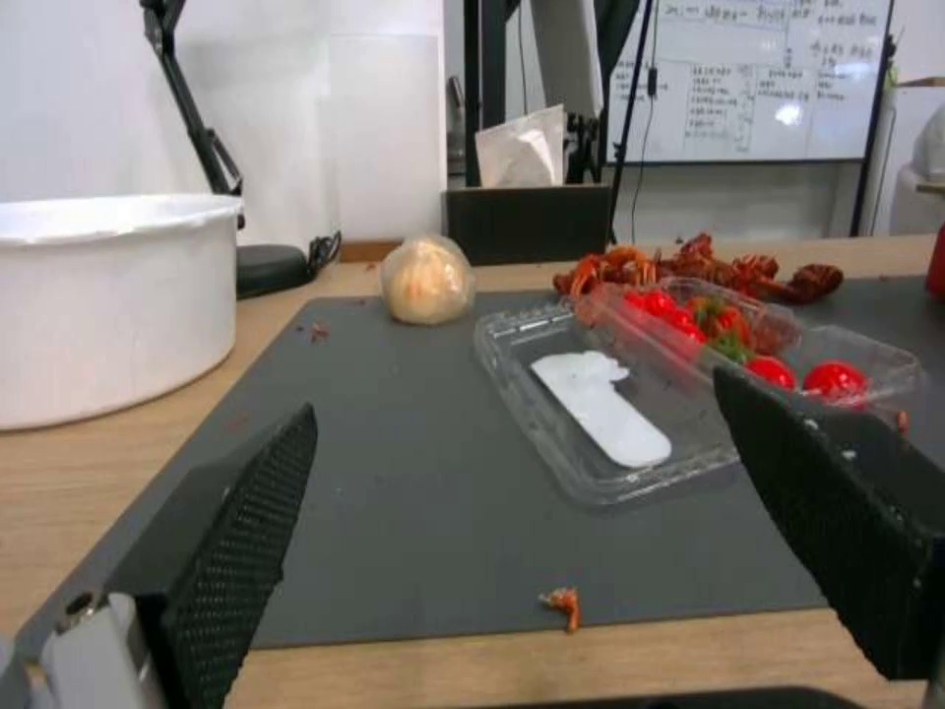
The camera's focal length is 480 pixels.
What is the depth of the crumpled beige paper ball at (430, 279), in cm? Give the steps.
Physical size ≈ 8.8 cm
Endpoints: (380, 279), (474, 279)
Size in the image = 474 - 380 = 94 px
Distance = focal length · physical size / size in the image = 480 · 8.8 / 94 = 44.9 cm
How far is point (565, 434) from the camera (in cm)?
26.7
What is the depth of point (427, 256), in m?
0.436
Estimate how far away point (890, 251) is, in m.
0.676
